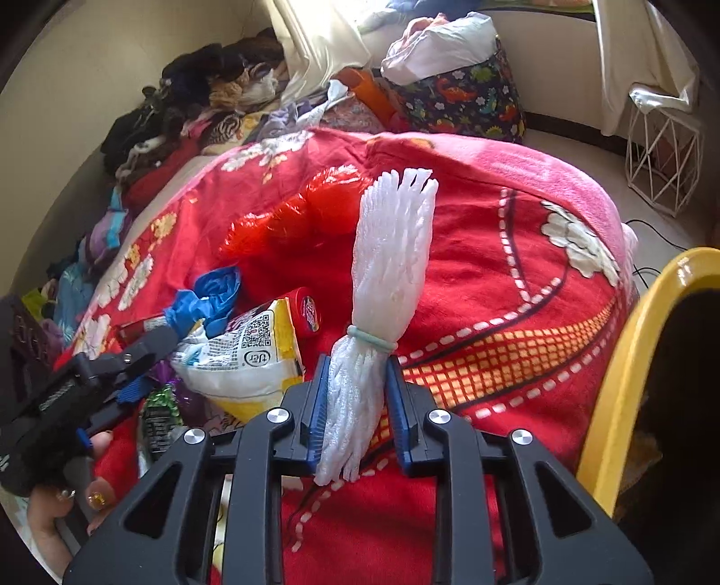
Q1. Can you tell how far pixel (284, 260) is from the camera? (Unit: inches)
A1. ~7.7 inches

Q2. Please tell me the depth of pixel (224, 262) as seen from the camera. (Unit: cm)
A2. ~25.0 centimeters

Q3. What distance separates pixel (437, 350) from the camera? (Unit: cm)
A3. ~13.2 centimeters

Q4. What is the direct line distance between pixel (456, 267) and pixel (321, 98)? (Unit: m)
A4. ~1.336 meters

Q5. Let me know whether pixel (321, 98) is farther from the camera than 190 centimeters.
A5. Nope

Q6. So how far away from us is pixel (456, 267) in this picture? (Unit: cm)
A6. ~15.9 centimeters

